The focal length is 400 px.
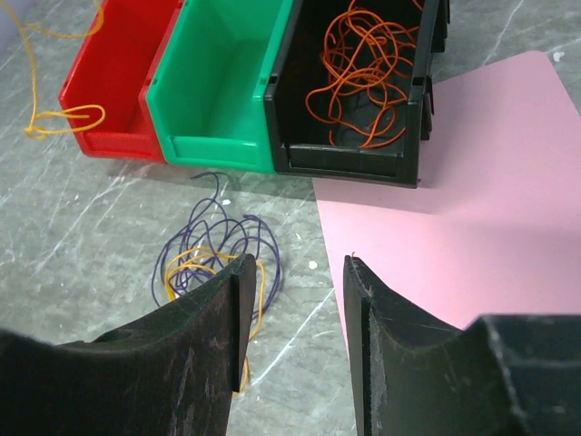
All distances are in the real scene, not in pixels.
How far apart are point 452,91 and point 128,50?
0.36 m

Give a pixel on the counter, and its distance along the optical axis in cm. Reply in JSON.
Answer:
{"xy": [58, 264], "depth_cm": 44.9}

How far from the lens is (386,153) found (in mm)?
290

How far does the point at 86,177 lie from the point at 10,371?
0.49 metres

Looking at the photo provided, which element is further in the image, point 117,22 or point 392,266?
point 117,22

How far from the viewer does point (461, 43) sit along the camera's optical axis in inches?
13.64

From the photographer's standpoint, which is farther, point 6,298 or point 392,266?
point 6,298

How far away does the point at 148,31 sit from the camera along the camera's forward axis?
47.8 cm

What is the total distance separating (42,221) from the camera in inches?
19.01

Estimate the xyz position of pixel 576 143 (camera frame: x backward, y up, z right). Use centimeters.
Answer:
(-28.3, 5.6, 21.6)

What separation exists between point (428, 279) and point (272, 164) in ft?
0.52

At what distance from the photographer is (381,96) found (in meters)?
0.36

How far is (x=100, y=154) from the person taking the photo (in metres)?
0.43

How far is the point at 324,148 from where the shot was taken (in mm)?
309

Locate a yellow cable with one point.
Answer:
[34, 131]

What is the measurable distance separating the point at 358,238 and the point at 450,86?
157 mm

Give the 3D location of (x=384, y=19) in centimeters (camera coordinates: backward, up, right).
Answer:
(-34.7, 17.8, 8.4)

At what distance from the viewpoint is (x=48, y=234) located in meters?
0.47

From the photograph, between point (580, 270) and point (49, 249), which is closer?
point (580, 270)

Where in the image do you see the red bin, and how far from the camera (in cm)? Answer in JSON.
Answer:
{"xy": [117, 54], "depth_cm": 45.5}

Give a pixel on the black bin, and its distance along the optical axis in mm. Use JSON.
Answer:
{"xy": [349, 163], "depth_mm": 308}
